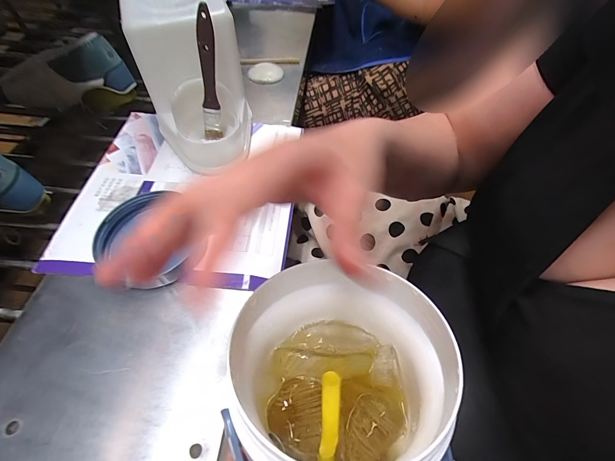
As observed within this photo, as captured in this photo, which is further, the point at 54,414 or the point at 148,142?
the point at 148,142

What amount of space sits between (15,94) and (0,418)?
0.56 m

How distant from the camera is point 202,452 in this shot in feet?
0.86

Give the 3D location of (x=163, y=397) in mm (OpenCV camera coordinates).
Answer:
(-132, 154, 284)

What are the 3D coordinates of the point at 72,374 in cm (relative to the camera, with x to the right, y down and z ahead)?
(-22.1, 13.5, 29.1)

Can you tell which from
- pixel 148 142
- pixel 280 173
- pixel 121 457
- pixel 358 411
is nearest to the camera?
pixel 280 173

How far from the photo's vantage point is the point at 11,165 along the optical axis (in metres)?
0.39

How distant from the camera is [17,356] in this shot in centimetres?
29.9

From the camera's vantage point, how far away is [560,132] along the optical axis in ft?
0.67

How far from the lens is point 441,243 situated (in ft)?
1.18

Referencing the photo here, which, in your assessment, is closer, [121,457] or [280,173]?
[280,173]

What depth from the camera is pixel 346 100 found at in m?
0.71

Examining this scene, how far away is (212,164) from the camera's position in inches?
17.08

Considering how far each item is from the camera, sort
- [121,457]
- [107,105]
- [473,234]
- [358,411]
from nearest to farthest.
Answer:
1. [358,411]
2. [121,457]
3. [473,234]
4. [107,105]

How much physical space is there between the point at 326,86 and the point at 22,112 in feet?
2.00

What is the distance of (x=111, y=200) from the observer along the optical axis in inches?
16.29

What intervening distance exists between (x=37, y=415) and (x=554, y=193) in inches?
17.59

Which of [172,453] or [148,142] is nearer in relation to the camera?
[172,453]

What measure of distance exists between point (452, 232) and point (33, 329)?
46.9cm

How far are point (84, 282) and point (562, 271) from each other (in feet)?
1.46

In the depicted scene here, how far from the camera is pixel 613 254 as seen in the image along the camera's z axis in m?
0.18

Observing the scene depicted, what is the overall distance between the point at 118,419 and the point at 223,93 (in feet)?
1.27

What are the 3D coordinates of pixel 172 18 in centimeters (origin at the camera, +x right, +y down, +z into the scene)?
(-16.6, -26.1, 38.0)
